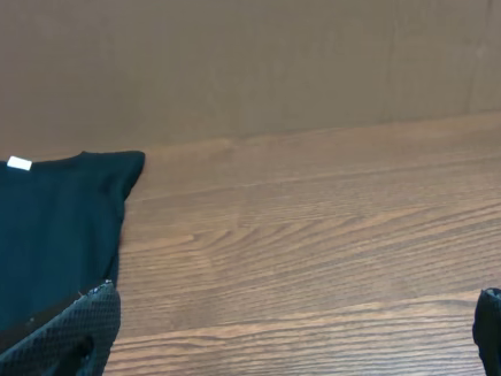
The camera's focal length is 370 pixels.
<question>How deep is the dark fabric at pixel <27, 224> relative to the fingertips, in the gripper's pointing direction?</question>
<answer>23.7 cm</answer>
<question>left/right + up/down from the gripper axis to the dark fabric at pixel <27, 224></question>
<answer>left by 27.5 cm, then down by 14.0 cm</answer>
